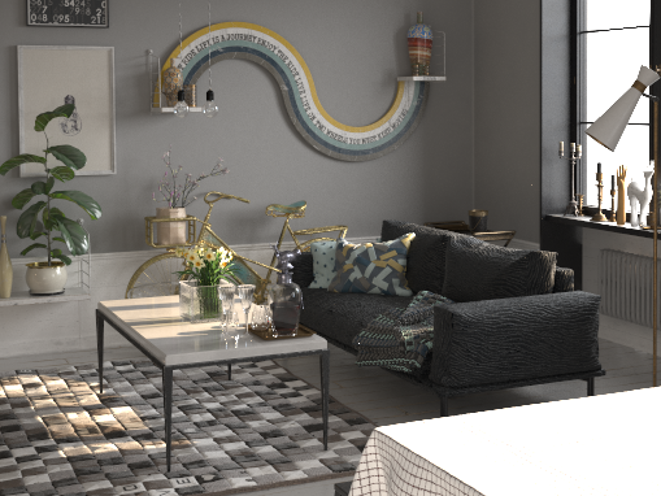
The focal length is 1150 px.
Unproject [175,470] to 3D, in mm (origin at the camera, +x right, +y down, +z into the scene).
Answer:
(-634, 915, 4898)

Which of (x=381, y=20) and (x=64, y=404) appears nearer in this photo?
(x=64, y=404)

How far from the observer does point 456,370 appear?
534 centimetres

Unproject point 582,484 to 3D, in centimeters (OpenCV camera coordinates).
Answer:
(50, 47, 229)

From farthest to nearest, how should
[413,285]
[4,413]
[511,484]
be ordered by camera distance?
[413,285] → [4,413] → [511,484]

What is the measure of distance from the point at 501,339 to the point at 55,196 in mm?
3051

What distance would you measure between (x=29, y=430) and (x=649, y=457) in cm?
374

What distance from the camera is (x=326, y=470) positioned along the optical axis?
4.84m

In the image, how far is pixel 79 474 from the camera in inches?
192

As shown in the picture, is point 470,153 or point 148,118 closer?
point 148,118

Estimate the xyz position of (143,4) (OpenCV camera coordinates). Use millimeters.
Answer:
(-1186, -1549, 7295)

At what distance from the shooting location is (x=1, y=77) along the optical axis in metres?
7.04

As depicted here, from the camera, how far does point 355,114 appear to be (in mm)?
7925

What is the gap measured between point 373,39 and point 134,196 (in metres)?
1.97

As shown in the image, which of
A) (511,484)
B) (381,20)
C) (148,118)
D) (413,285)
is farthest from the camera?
(381,20)

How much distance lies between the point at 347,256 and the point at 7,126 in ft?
7.27

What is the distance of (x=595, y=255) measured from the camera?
7.46 metres

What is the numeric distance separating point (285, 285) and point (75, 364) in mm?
2346

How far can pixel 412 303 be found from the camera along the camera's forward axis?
603 cm

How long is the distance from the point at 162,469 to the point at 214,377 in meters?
1.60

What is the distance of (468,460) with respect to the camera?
2465mm

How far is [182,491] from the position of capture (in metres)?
4.64

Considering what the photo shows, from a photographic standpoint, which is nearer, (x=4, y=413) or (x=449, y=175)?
(x=4, y=413)
